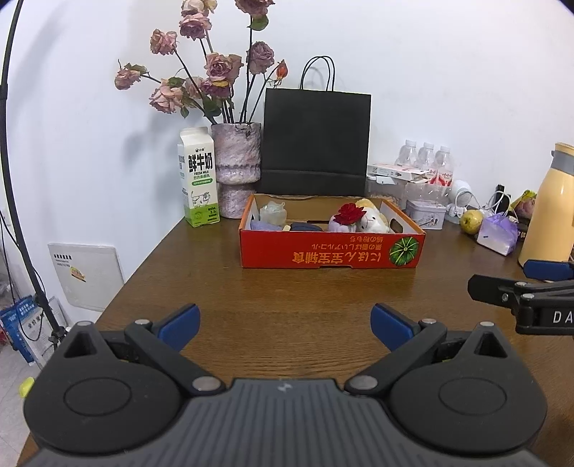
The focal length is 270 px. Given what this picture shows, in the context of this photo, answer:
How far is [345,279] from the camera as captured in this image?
0.43 m

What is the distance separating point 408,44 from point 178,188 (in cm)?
82.4

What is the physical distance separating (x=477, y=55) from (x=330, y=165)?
0.68m

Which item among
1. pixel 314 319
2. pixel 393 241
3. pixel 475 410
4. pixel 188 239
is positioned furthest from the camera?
pixel 188 239

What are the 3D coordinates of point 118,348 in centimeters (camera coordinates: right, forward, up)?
(-6.2, 7.9, -4.0)

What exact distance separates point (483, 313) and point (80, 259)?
4.147 feet

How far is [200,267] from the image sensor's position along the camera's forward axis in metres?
0.45

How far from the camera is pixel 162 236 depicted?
0.82m

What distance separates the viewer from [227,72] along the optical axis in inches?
17.61

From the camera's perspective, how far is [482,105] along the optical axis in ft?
2.03

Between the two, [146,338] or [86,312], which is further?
[86,312]

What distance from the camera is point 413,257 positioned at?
1.484ft

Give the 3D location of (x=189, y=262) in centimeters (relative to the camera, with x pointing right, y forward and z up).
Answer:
(-17.7, 46.9, -4.1)

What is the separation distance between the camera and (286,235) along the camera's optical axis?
42.6cm

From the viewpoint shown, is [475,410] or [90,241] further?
[90,241]

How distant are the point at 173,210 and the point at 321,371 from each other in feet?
2.27

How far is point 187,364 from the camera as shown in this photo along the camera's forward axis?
66mm

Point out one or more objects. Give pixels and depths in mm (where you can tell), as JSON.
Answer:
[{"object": "brown wooden table", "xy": [287, 291], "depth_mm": 399}, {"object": "yellow flask", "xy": [548, 212]}, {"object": "red cardboard box", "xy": [329, 250], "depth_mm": 441}, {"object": "black paper bag", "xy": [315, 140], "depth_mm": 598}, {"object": "milk carton", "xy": [200, 178], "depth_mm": 585}]
